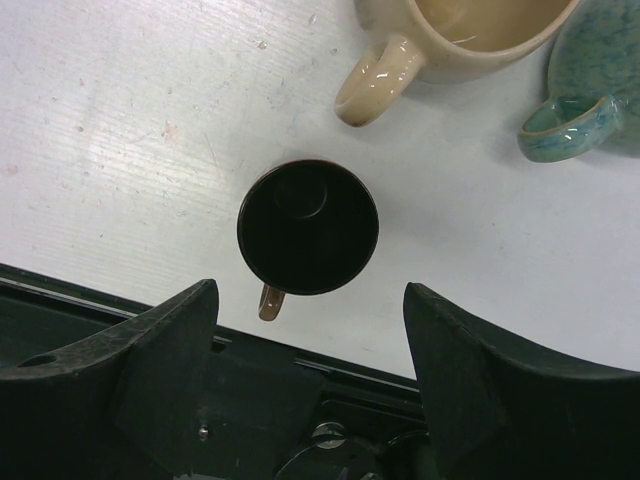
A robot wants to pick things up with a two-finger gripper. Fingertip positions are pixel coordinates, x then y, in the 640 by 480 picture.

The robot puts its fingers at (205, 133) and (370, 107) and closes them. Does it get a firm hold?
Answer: No

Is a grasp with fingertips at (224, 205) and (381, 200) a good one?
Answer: Yes

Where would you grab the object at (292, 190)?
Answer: [[227, 222], [380, 191]]

